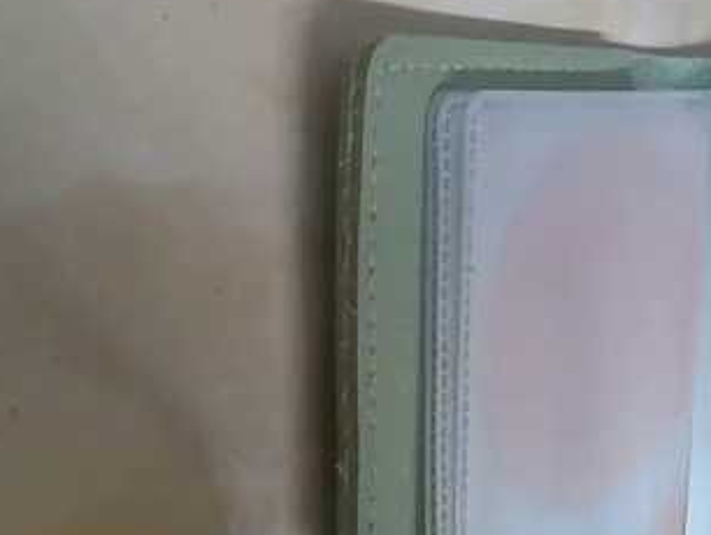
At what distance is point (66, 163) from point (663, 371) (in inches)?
3.84

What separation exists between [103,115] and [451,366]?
4.8cm

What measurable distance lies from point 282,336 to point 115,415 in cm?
2.1

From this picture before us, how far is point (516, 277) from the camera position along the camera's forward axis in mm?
112

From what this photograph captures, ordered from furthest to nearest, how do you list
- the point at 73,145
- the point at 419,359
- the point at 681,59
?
the point at 681,59
the point at 419,359
the point at 73,145

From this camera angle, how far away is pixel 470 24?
116mm

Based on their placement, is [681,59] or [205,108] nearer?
[205,108]

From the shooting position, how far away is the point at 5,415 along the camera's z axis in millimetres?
79

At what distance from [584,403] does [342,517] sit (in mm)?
40

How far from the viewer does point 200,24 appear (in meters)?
0.089

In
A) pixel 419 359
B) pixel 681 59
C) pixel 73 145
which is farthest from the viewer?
pixel 681 59

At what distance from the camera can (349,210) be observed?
9.6cm

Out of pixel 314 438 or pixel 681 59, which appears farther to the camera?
pixel 681 59

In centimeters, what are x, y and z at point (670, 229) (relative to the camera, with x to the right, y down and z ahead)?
(4.6, -0.6, 13.7)

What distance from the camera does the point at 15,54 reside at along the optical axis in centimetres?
7.7

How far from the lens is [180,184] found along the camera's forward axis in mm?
89

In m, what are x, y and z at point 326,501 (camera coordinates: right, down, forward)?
(-0.004, 0.028, 0.108)

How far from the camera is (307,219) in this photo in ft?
0.332

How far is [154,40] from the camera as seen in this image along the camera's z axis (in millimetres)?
86

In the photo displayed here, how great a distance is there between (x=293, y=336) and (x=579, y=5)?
0.217ft

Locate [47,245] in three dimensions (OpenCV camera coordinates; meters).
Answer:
(-0.027, -0.002, 0.080)

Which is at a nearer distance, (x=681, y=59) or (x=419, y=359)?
(x=419, y=359)
